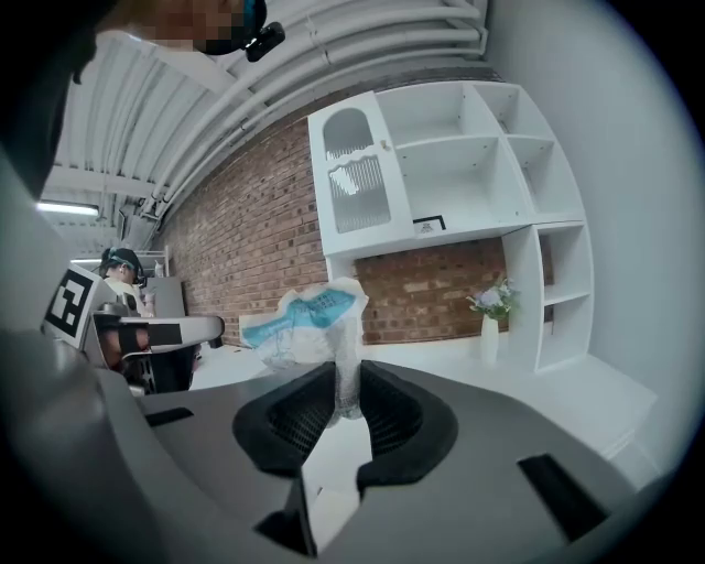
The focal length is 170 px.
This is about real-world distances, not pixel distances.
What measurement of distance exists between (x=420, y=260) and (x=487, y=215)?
0.367 metres

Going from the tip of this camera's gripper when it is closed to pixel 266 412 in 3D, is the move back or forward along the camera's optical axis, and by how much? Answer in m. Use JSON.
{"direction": "back", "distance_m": 0.054}

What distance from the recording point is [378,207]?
0.486 m

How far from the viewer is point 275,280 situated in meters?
1.016

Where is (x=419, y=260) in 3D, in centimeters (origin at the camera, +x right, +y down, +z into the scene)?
(32.3, -8.3, 74.4)

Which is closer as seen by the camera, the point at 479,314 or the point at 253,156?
the point at 479,314

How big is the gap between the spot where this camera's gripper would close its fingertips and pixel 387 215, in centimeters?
45.8

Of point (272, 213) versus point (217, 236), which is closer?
point (272, 213)

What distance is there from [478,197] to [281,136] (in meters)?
1.358

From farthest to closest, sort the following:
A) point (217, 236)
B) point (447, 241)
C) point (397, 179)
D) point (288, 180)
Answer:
point (217, 236)
point (288, 180)
point (447, 241)
point (397, 179)

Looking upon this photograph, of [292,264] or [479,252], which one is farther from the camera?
[292,264]

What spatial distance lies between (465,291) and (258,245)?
1.265 meters

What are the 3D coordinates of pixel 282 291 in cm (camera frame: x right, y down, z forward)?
(-42.9, 8.4, 100.2)

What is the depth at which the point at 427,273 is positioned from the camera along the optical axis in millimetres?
735

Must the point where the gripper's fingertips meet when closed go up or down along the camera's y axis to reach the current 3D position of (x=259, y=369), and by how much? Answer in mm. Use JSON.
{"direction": "down", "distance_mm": 470}

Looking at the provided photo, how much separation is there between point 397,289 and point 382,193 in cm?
45.8

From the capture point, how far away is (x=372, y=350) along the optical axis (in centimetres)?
76.0

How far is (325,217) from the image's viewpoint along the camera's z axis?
1.772ft

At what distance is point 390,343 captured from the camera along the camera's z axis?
80.3 cm

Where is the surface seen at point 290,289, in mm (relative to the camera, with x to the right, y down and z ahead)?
(-370, 68, 985)

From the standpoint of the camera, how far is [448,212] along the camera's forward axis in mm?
629

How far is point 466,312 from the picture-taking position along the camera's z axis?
683 millimetres

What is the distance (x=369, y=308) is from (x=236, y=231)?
116.0cm

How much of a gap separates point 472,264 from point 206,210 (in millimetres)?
2189

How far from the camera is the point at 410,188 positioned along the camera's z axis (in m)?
0.675

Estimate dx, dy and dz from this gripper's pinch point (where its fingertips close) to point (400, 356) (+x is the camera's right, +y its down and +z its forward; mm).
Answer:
(235, 305, 594)

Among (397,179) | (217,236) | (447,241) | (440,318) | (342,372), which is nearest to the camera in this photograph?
(342,372)
